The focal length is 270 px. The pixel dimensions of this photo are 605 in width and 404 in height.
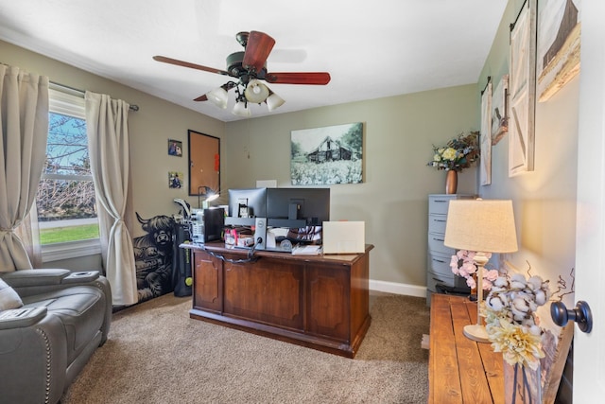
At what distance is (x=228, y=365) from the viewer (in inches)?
81.0

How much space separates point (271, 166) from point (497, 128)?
3.11 meters

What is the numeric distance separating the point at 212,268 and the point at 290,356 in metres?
1.15

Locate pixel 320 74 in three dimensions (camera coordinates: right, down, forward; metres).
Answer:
(0.14, -0.97, 2.03)

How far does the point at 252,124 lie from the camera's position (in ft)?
14.9

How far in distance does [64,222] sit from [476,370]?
3564 millimetres

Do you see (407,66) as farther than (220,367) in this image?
Yes

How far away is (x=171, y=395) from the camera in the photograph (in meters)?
1.75

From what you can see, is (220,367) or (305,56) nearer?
(220,367)

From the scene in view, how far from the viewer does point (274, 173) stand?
14.3ft

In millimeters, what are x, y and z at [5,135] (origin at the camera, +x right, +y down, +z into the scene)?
(-2469, -550, 2215)

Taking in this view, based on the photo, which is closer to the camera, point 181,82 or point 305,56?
point 305,56

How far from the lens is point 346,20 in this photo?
6.65ft

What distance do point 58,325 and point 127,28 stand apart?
2.17 meters

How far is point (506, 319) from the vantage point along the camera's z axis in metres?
0.74

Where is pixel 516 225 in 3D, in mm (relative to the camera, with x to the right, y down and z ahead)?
(1261, 139, 1570)

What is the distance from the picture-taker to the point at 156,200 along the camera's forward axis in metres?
3.52

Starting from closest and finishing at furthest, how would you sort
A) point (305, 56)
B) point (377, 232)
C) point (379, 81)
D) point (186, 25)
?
point (186, 25) < point (305, 56) < point (379, 81) < point (377, 232)

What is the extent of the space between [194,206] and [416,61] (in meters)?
3.47

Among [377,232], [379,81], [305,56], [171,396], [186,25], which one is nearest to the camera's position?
[171,396]

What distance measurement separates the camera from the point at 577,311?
601 millimetres

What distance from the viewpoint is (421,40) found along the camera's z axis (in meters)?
2.28

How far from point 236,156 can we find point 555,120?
4243 millimetres
